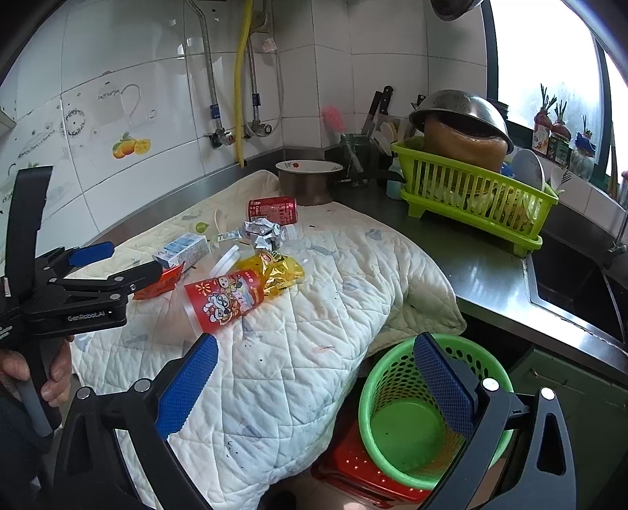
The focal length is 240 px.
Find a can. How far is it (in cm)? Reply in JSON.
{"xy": [278, 209], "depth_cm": 51.1}
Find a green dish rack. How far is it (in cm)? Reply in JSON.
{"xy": [478, 197], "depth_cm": 43.3}
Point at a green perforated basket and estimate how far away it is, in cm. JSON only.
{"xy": [408, 439], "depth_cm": 42.3}
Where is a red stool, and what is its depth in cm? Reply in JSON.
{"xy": [345, 464], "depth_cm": 40.1}
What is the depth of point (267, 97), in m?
0.616
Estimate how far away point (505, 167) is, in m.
0.472
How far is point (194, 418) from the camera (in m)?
0.222
